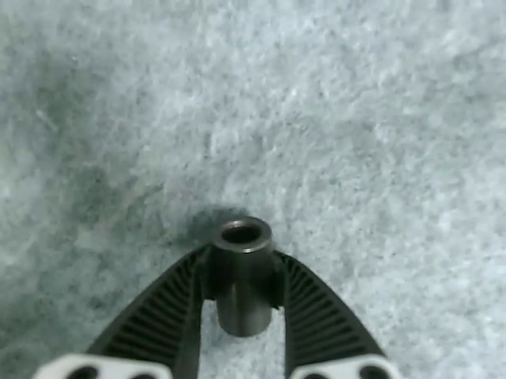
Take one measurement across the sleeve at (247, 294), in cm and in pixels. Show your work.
Physical size ≈ 3.8 cm
Endpoints: (225, 223), (259, 333)
Size in pixels = √((259 − 225)² + (333 − 223)²) = 115 px
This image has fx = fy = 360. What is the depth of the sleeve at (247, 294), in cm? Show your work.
Depth = focal length × physical size ÷ size in pixels = 360 × 3.8 ÷ 115 = 11.9 cm
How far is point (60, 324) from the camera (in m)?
0.144
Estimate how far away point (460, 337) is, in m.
0.123
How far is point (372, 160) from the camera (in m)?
0.127
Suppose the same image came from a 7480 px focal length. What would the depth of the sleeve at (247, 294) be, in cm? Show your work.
Depth = focal length × physical size ÷ size in pixels = 7480 × 3.8 ÷ 115 = 247.2 cm
